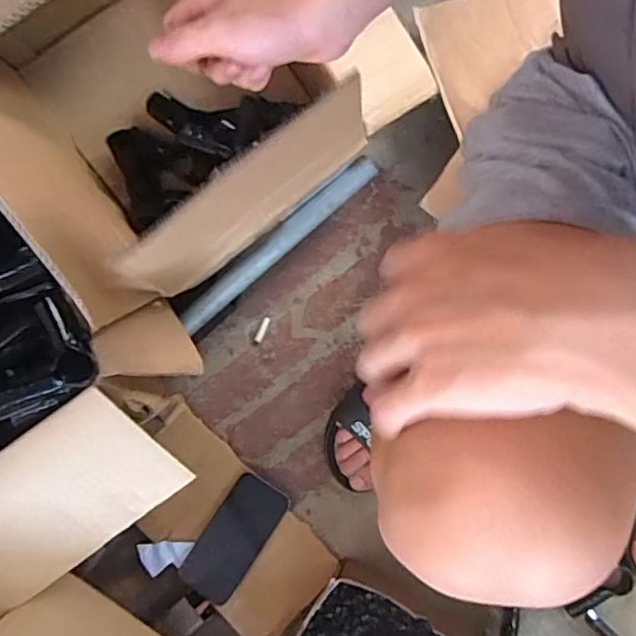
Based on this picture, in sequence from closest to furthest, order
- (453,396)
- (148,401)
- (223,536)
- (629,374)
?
(629,374) < (453,396) < (148,401) < (223,536)

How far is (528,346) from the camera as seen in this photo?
201 mm

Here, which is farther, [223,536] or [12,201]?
[223,536]

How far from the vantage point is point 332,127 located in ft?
1.818

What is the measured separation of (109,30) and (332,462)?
0.577 metres

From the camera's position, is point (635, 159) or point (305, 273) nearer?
point (635, 159)

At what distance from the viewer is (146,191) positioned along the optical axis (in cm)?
74.4

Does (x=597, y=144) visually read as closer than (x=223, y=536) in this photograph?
Yes

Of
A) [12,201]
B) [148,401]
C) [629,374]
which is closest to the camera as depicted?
[629,374]

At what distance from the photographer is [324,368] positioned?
2.379 feet

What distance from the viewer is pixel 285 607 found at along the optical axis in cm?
66.6

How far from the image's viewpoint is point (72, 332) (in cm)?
51.9

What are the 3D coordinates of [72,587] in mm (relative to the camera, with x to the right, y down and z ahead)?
(-254, 280, 612)

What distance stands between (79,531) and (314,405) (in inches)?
11.36

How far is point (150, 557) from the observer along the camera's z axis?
0.696 meters

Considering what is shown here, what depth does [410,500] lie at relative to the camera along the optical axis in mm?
260

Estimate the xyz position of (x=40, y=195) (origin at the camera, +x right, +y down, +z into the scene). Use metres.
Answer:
(-0.242, -0.106, 0.546)

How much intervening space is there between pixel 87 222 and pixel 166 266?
0.092 meters

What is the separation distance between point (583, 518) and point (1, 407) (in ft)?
1.448

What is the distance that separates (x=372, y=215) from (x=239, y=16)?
38.5 centimetres

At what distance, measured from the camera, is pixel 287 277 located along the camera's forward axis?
2.516 ft

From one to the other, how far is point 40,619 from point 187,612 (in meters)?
0.147

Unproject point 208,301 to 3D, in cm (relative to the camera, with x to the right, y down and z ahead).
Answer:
(-12.6, -1.8, 69.6)
